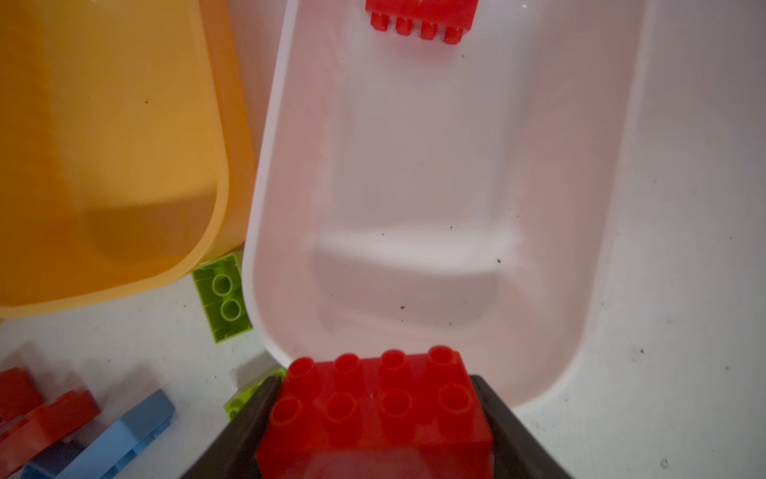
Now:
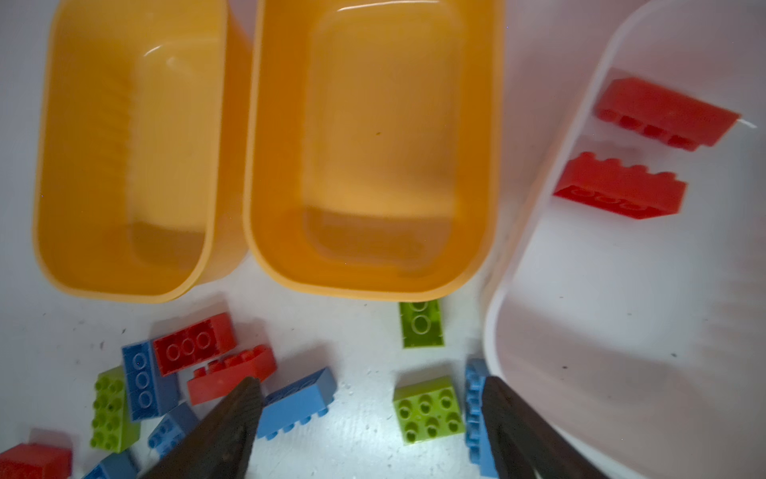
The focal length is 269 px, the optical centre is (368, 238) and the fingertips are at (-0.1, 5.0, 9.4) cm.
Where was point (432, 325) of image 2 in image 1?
[242, 307]
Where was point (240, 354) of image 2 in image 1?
[30, 414]
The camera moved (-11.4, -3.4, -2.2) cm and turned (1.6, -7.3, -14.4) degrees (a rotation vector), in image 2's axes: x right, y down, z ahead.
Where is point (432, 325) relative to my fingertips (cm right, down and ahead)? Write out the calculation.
In image 1: (242, 307)
Lens distortion: small
Corrected for the turn = (242, 307) rotated by (-1.6, 7.3, 14.4) degrees = (268, 283)
Disparity in x = 268 - 432 = -164 px
Pixels from centre = 268 - 368 = -100 px
Depth = (focal length * move right - pixels from centre * move ahead) / disparity = (269 * (-11.4) - (-100) * (-2.2)) / (-164) = (-3066.6 - 220) / (-164) = -3286.6 / (-164) = 20.0 cm
Right of the camera: about 4.8 cm
Down from the camera: about 6.1 cm
From the fingertips = (right, down, depth) - fingertips = (4.8, 6.1, 20.0) - (-0.1, 5.0, 9.4) = (4.9, 1.1, 10.6) cm
Is that point where the fingertips would close? no
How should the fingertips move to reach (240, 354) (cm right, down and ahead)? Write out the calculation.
In image 1: (30, 414)
Lens distortion: small
Corrected for the turn = (30, 414) rotated by (-1.6, 7.3, 14.4) degrees = (75, 324)
Disparity in x = 75 - 240 = -165 px
Pixels from centre = 75 - 368 = -293 px
Depth = (focal length * move right - pixels from centre * move ahead) / disparity = (269 * (-11.4) - (-293) * (-2.2)) / (-165) = (-3066.6 - 644.6) / (-165) = -3711.2 / (-165) = 22.5 cm
Right of the camera: about -10.7 cm
Down from the camera: about 9.1 cm
From the fingertips = (right, down, depth) - fingertips = (-10.7, 9.1, 22.5) - (-0.1, 5.0, 9.4) = (-10.6, 4.1, 13.1) cm
Is that point where the fingertips would close? no
